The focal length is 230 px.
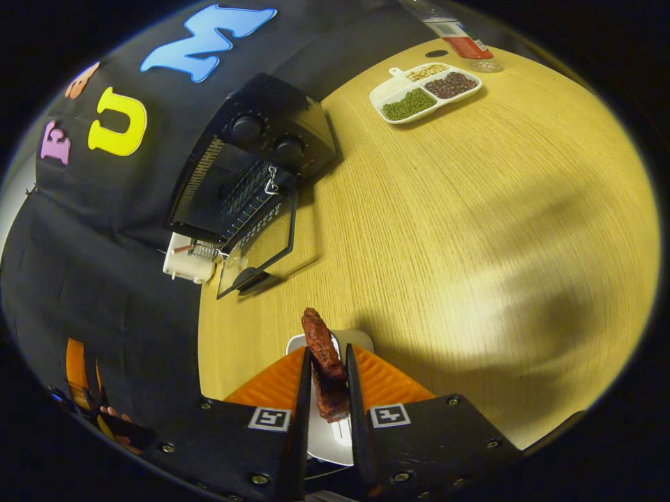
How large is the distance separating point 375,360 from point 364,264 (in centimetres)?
11.5

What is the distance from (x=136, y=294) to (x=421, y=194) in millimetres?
1400

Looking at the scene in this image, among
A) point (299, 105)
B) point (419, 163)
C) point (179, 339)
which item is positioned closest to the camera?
point (419, 163)

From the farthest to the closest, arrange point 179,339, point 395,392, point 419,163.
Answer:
1. point 179,339
2. point 419,163
3. point 395,392

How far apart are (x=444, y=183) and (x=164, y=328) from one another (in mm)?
1326

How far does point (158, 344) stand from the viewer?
0.78 meters

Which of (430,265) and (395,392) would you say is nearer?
(395,392)

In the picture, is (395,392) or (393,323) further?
(393,323)

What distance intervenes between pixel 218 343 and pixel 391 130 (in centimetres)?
61.1

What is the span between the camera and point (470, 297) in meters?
0.13

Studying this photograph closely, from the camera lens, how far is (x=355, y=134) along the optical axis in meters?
0.30

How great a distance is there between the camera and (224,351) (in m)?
0.42

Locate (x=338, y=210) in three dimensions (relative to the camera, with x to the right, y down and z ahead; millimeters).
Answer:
(4, -57, 272)

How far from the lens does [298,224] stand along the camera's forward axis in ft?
1.09

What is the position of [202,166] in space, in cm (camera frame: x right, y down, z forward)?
(-19.5, -14.3, 27.0)

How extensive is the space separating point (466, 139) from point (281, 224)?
24.4 centimetres

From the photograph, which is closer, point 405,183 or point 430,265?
point 430,265

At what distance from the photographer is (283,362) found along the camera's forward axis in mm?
110

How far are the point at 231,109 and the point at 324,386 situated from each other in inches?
12.09

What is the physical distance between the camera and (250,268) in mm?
305

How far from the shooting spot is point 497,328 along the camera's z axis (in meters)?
0.11

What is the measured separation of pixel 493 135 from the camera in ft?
0.46

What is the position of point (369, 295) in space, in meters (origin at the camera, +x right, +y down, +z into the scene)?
(0.031, 0.045, 0.198)
